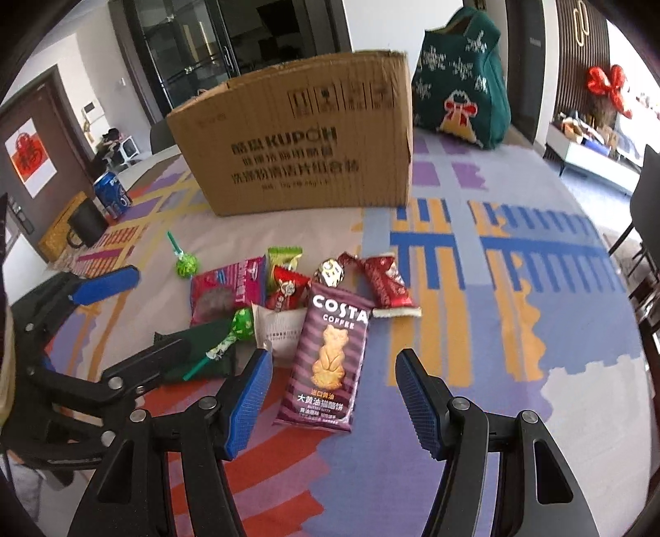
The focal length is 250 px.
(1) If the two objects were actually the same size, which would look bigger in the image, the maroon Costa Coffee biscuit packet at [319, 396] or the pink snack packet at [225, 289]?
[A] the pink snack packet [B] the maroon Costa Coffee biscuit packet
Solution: B
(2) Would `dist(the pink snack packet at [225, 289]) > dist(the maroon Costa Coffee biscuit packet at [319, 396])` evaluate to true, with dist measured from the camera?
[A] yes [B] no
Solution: A
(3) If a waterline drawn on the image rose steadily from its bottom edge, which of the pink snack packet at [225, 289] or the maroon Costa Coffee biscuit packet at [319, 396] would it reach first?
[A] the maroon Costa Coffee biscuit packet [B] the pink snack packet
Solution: A
